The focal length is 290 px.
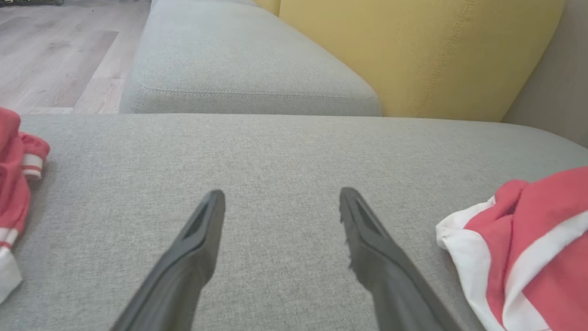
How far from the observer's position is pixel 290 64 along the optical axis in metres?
0.661

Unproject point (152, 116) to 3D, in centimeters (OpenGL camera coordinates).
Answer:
(-17.3, 6.0, -35.1)

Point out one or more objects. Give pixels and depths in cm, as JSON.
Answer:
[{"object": "yellow padded backrest", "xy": [417, 22], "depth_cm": 65.0}, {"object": "pale wood floor", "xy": [17, 59], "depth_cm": 130.6}]

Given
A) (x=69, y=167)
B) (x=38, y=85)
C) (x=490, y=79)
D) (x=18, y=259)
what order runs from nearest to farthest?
1. (x=18, y=259)
2. (x=69, y=167)
3. (x=490, y=79)
4. (x=38, y=85)

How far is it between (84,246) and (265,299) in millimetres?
122

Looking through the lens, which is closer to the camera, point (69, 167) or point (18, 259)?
point (18, 259)

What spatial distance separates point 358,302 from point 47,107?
1288 mm

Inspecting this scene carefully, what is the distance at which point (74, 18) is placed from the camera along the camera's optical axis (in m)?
2.081

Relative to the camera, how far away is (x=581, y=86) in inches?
25.19

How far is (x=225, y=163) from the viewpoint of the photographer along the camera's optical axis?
0.911 feet

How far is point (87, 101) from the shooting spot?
3.560 feet

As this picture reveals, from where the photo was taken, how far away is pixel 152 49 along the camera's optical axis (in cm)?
63.1

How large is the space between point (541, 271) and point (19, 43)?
7.382 feet

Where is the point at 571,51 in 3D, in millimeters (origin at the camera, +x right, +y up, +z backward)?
(618, 255, -652)

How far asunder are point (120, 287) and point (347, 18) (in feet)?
3.074

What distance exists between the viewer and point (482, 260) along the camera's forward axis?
7.65 inches

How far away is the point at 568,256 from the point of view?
20.9cm

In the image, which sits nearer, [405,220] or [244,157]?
[405,220]
